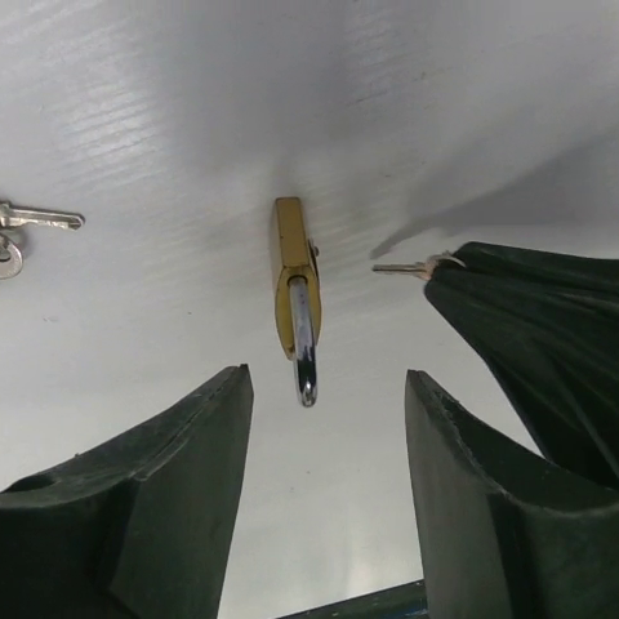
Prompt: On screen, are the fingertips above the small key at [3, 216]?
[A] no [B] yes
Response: A

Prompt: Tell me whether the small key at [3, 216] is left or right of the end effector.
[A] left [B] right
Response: A

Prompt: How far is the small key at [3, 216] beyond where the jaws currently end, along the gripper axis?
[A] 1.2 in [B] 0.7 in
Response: A

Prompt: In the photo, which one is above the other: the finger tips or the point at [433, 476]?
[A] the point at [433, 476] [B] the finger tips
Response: B

